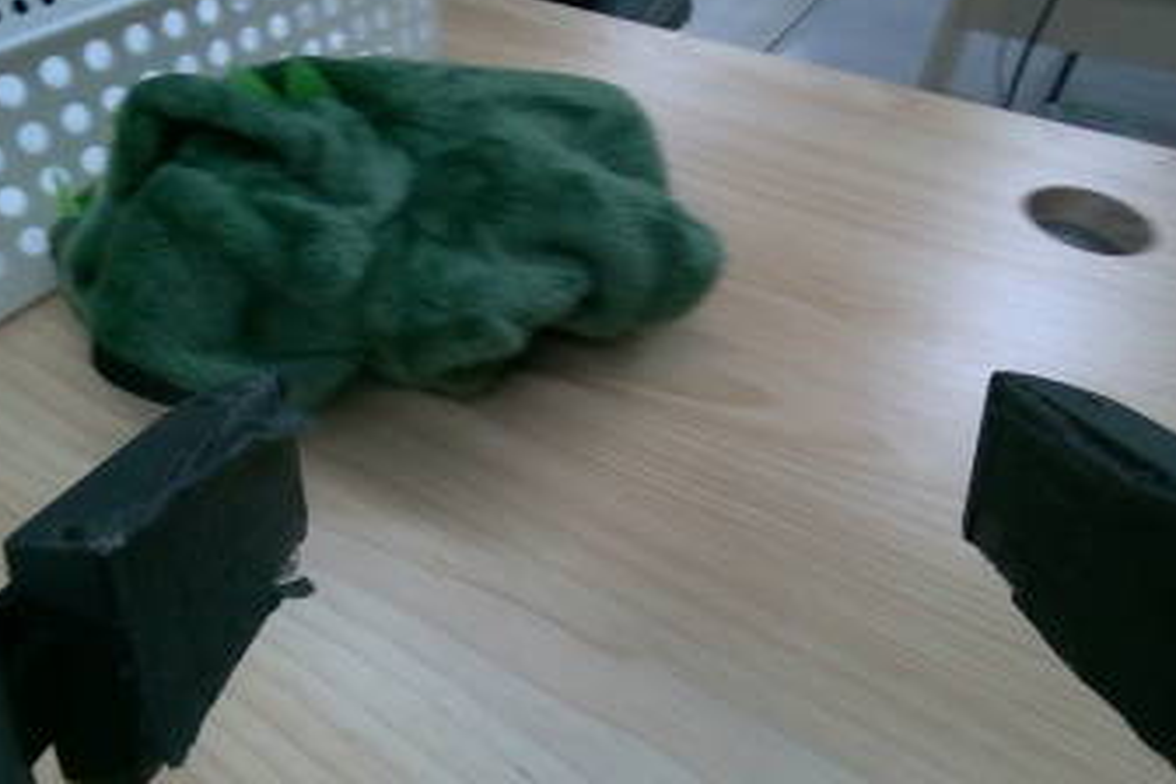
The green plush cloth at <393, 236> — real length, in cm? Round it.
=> 19 centimetres
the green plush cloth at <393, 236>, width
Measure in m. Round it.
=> 0.09 metres
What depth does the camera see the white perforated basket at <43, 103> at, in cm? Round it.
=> 24 centimetres
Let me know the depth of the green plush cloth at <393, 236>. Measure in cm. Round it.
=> 20 centimetres
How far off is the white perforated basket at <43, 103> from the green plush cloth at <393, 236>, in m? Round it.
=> 0.14 metres
